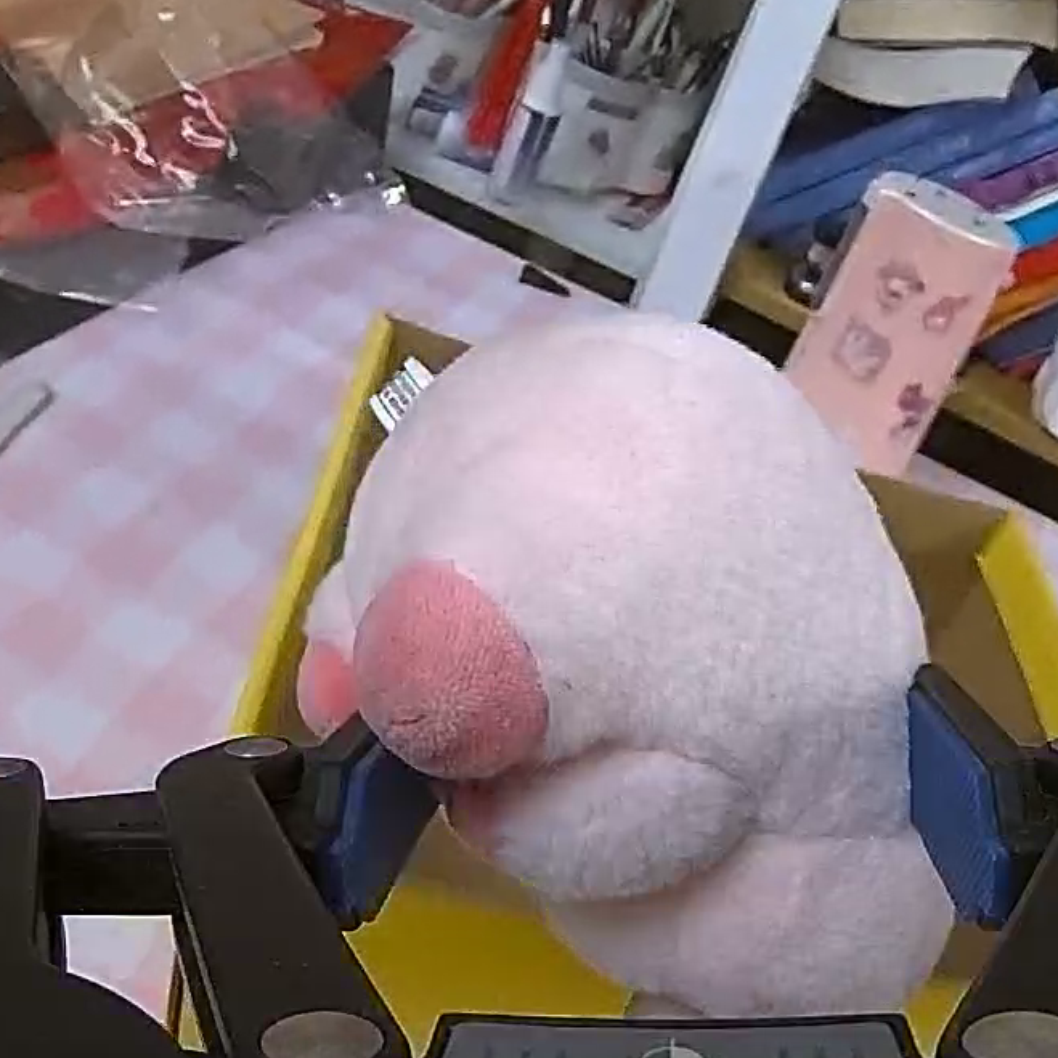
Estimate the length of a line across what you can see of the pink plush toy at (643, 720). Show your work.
True span ≈ 6.2 cm
Opposite edges: (506, 877), (859, 475)
Span in the image = √((859 - 506)² + (877 - 475)²) = 535 px
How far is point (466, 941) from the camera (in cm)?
21.8
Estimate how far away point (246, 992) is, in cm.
6.4
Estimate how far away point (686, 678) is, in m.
0.12
